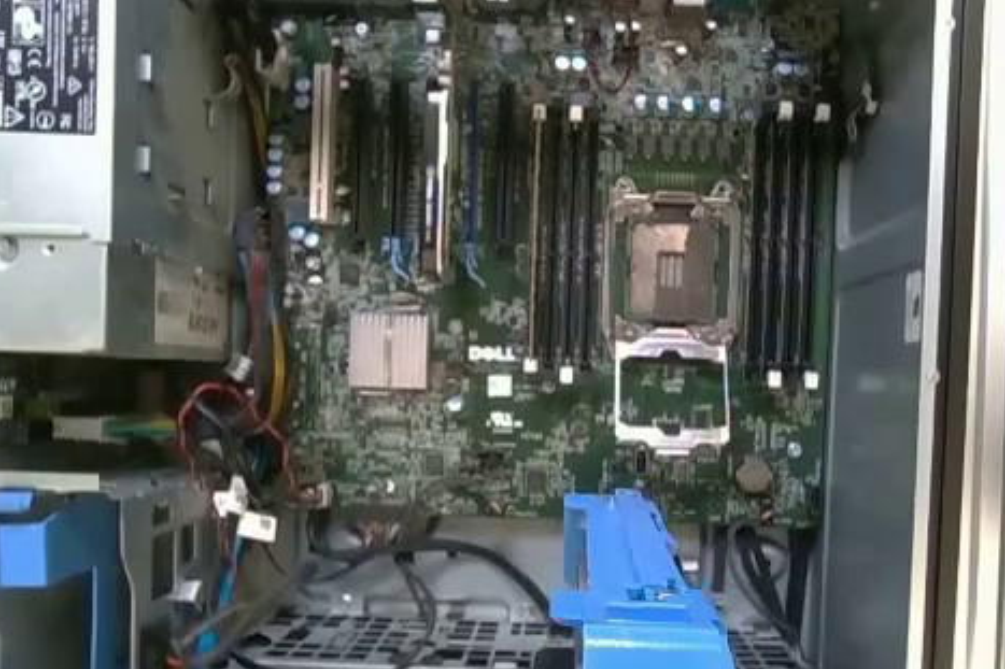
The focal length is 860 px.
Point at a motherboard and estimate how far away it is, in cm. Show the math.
Position in the image: (551, 218)
Edges: (287, 260), (831, 260)
Size in the image = 831 - 287 = 544 px
Physical size ~ 31.2 cm
Depth = focal length * physical size / size in the image = 860 * 31.2 / 544 = 49.3 cm
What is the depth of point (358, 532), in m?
0.50
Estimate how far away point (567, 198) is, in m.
0.48
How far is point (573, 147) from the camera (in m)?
0.48
